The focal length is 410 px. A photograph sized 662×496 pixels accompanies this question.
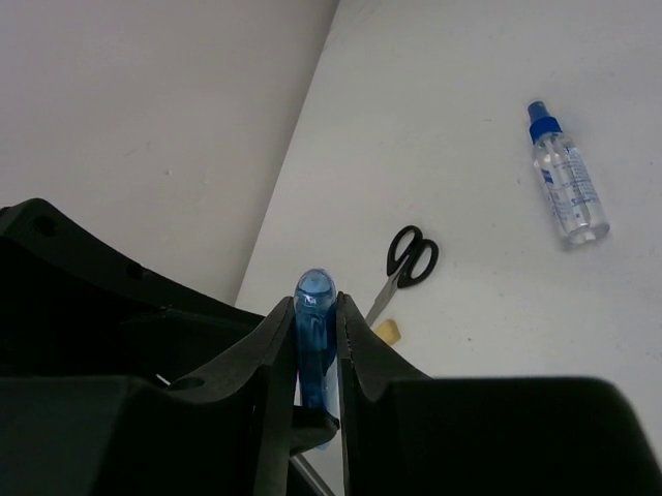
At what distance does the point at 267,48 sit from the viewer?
0.700 m

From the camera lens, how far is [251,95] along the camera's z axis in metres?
0.701

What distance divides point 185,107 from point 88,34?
15.4cm

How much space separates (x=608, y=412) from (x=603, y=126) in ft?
1.167

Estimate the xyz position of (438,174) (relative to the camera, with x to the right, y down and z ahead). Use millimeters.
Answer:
(112, -81, 434)

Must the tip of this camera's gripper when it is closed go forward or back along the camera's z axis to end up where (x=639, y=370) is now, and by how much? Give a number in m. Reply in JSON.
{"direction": "forward", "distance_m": 0.110}

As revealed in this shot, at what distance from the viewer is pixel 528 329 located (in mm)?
320

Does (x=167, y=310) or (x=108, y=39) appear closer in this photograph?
(x=167, y=310)

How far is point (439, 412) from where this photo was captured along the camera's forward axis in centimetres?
3.2

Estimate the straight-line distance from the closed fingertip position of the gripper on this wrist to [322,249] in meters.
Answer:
0.414

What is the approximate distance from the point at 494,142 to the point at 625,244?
0.153 metres

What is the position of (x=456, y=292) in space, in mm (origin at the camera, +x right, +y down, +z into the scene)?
(115, 39, 380)

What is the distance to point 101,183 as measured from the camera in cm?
60.6

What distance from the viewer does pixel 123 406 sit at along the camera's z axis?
0.107ft

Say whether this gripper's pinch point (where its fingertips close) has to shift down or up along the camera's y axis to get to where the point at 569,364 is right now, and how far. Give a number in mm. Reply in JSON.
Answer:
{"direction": "down", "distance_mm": 63}

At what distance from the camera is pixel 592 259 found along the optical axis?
297 mm

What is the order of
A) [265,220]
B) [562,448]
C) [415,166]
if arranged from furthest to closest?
[265,220], [415,166], [562,448]

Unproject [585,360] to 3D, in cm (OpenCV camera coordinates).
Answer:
(17.8, 7.7, 28.4)

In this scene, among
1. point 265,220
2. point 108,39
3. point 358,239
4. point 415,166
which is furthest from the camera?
point 265,220

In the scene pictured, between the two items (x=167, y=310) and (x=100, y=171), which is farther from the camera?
(x=100, y=171)

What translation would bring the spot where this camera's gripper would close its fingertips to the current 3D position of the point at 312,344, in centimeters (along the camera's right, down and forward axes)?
(-0.1, 1.0, -2.0)

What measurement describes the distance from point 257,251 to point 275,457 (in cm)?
64.6

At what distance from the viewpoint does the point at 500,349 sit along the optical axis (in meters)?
0.334

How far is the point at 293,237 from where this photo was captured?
0.630 m

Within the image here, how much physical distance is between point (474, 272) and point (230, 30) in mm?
561

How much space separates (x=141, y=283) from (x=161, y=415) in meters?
0.125

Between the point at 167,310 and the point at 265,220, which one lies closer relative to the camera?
the point at 167,310
